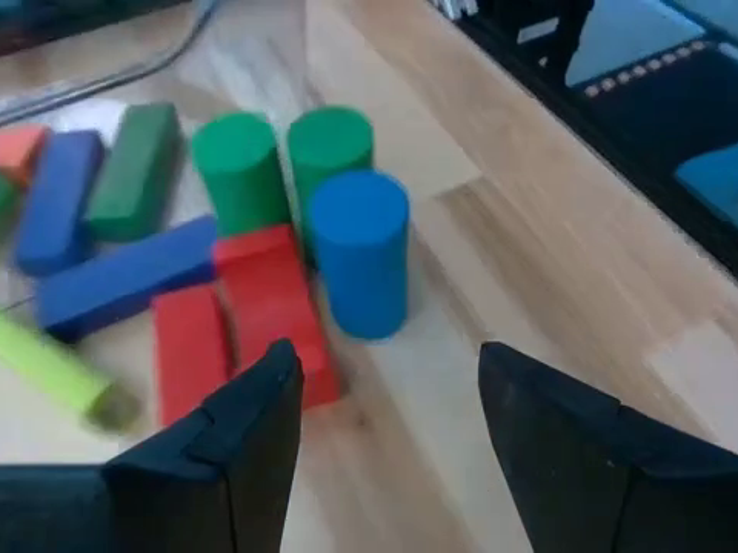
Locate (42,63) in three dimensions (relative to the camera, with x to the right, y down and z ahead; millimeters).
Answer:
(-201, -131, 295)

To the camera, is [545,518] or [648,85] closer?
[545,518]

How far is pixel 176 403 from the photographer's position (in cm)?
15.9

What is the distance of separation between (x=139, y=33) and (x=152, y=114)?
11.5 cm

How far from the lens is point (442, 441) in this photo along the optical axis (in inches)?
6.55

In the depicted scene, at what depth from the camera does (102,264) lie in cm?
19.2

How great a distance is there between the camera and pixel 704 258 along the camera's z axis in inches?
8.03

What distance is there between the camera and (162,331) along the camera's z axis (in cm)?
17.4

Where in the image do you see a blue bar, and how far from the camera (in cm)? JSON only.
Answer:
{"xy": [132, 277], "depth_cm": 18.8}

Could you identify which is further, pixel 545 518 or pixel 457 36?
pixel 457 36

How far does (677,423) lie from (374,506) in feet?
0.340

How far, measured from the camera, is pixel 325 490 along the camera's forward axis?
6.22 inches

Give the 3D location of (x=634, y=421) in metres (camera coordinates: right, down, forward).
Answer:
(0.037, 0.020, 0.070)

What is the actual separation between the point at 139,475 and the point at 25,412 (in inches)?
6.90

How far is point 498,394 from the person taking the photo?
0.314ft

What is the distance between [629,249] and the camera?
207 mm

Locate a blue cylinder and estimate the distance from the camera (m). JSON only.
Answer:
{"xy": [359, 245], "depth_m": 0.140}

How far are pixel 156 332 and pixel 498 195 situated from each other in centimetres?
15.4

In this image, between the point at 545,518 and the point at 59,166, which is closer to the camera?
the point at 545,518

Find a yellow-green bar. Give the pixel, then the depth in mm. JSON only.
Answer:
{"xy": [33, 361], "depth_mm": 158}
